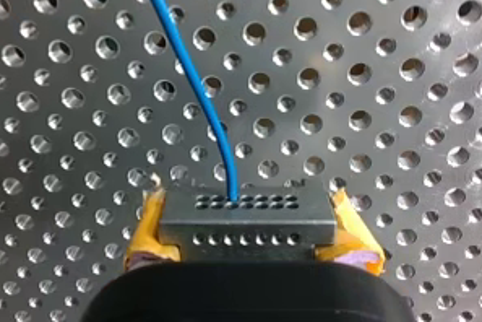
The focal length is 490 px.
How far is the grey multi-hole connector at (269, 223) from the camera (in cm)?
11.3
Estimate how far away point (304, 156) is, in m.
0.21
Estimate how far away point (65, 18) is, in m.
0.20
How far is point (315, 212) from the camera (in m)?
0.12
